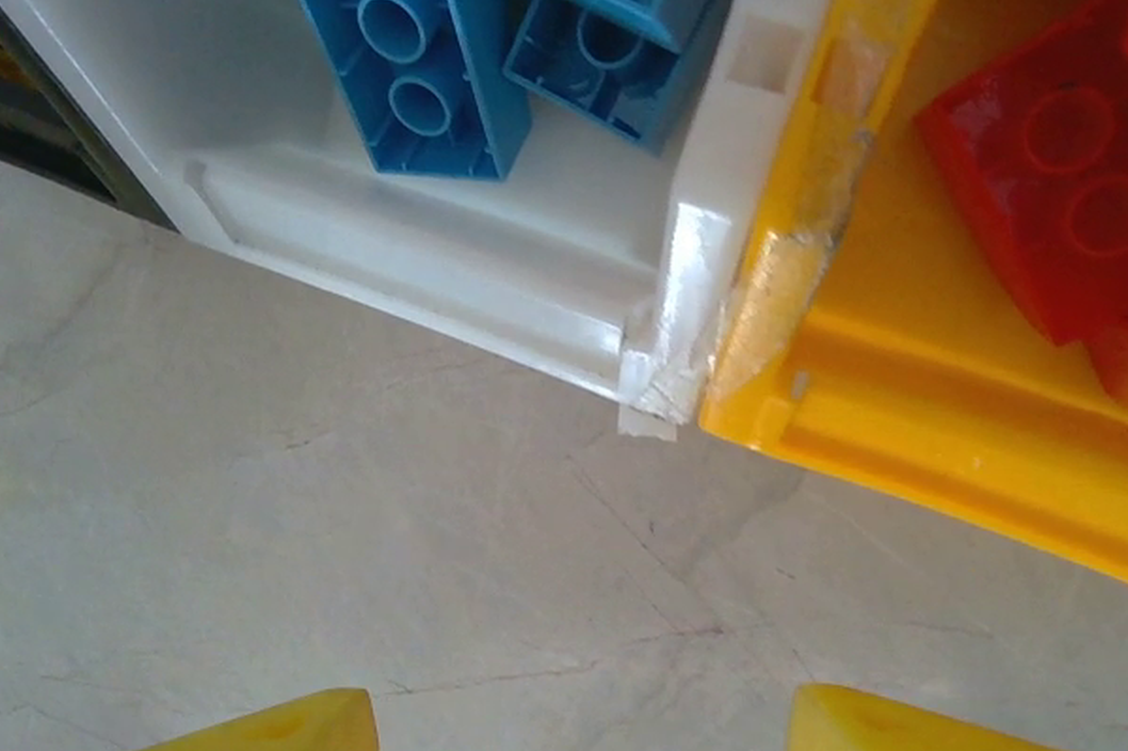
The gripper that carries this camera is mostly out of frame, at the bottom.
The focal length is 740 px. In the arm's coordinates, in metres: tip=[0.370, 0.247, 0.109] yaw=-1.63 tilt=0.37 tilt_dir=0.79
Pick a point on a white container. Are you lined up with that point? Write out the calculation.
White container: pixel (586, 270)
Spot straight below the gripper: (684, 509)
Gap right in the image ≈ -0.013 m
Gap up in the image ≈ 0.056 m
Image right, in the arm's axes = (cos(yaw), sin(yaw)) = (cos(-1.63), sin(-1.63)) = (-0.059, -0.998)
Image up, in the arm's axes = (-sin(yaw), cos(yaw)) = (0.998, -0.059)
Move = gap right × image right + gap up × image up = -0.013 × (-0.059, -0.998) + 0.056 × (0.998, -0.059) = (0.057, 0.010) m
New position = tip + move = (0.370, 0.247) + (0.057, 0.010) = (0.427, 0.257) m
Distance to move = √(0.057² + 0.010²) = 0.058 m
Lined up (within 0.02 m)? 0.058 ≥ 0.02, so no
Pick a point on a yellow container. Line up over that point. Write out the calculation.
Yellow container: pixel (912, 388)
Spot straight below the gripper: (684, 509)
Gap right in the image ≈ 0.042 m
Gap up in the image ≈ 0.037 m
Image right, in the arm's axes = (cos(yaw), sin(yaw)) = (cos(-1.63), sin(-1.63)) = (-0.059, -0.998)
Image up, in the arm's axes = (-sin(yaw), cos(yaw)) = (0.998, -0.059)
Move = gap right × image right + gap up × image up = 0.042 × (-0.059, -0.998) + 0.037 × (0.998, -0.059) = (0.034, -0.044) m
New position = tip + move = (0.370, 0.247) + (0.034, -0.044) = (0.404, 0.203) m
Distance to move = √(0.034² + (-0.044)²) = 0.056 m
Lined up already (within 0.02 m)? 0.056 ≥ 0.02, so no
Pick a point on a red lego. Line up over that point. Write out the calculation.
Red lego: pixel (1055, 143)
Spot straight below the gripper: (684, 509)
Gap right in the image ≈ 0.064 m
Gap up in the image ≈ 0.076 m
Image right, in the arm's axes = (cos(yaw), sin(yaw)) = (cos(-1.63), sin(-1.63)) = (-0.059, -0.998)
Image up, in the arm's axes = (-sin(yaw), cos(yaw)) = (0.998, -0.059)
Move = gap right × image right + gap up × image up = 0.064 × (-0.059, -0.998) + 0.076 × (0.998, -0.059) = (0.072, -0.068) m
New position = tip + move = (0.370, 0.247) + (0.072, -0.068) = (0.442, 0.179) m
Distance to move = √(0.072² + (-0.068)²) = 0.099 m
Lined up already (within 0.02 m)? 0.099 ≥ 0.02, so no
